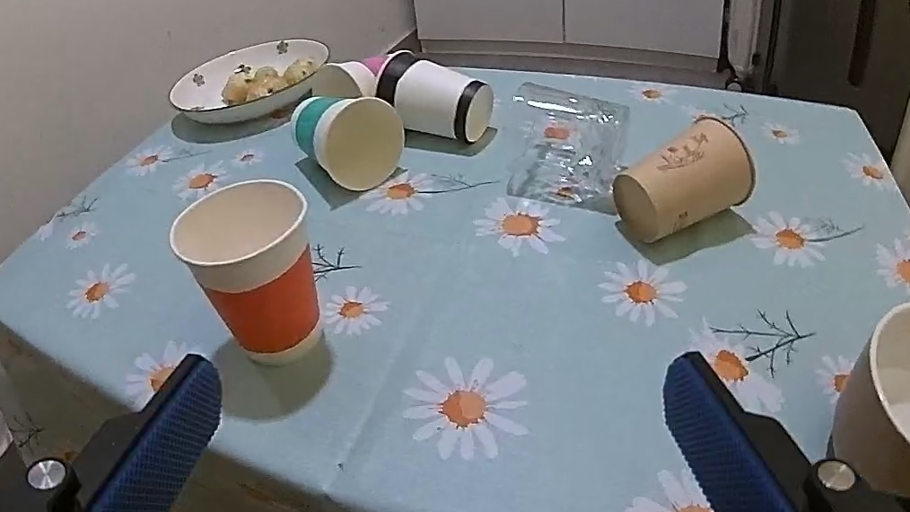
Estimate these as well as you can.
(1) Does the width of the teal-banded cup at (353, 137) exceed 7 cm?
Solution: Yes.
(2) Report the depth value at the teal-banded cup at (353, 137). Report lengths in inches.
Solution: 16.7 in.
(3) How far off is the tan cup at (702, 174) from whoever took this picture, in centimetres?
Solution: 33.1 cm.
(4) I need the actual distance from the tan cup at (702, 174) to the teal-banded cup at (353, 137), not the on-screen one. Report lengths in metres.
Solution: 0.259 m.
